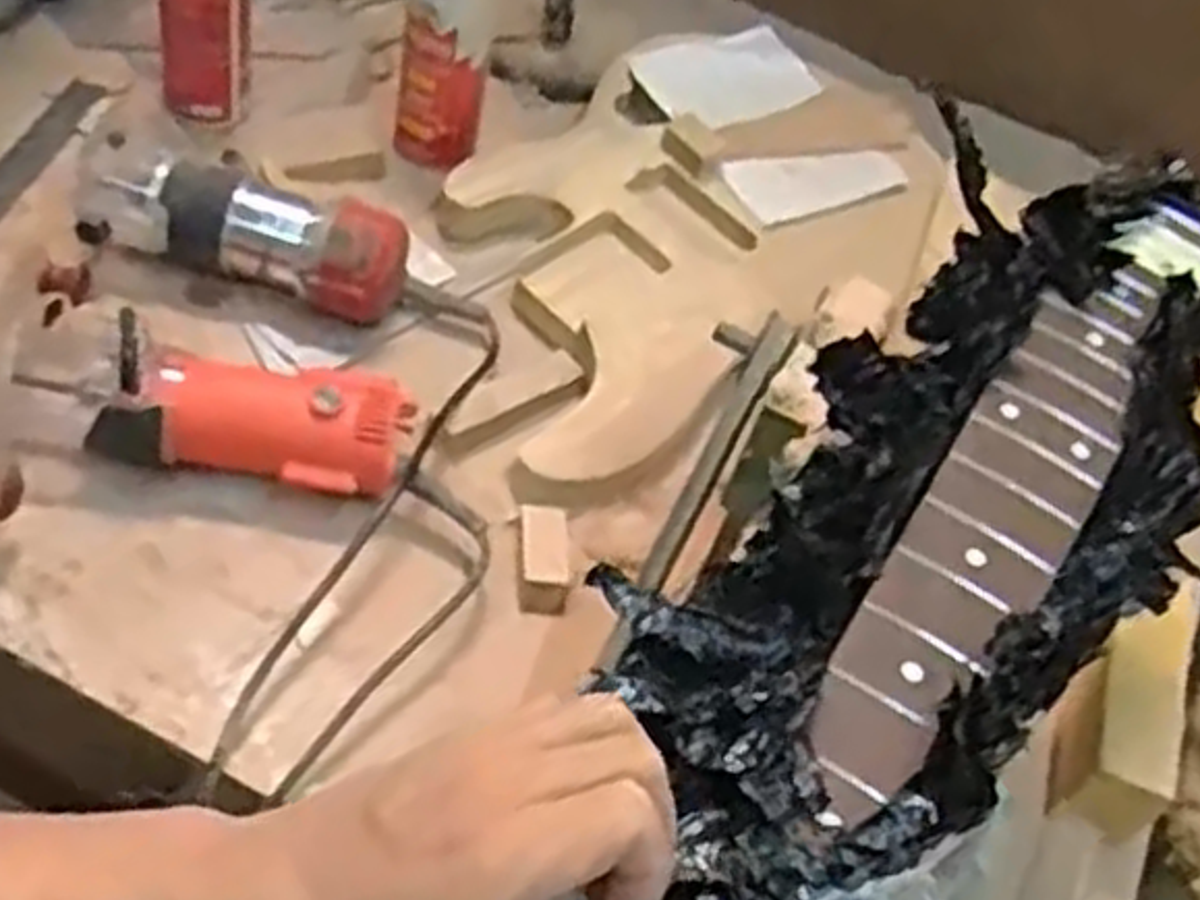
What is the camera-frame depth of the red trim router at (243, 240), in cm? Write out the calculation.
Edges: (82, 173), (405, 278)
Real size across the view ≈ 23.4 cm
Size in pixels = √((405 - 82)² + (278 - 173)²) = 340 px
Focal length ≈ 1410 px
Distance from the camera = focal length × real size / size in pixels = 1410 × 23.4 / 340 = 97.0 cm
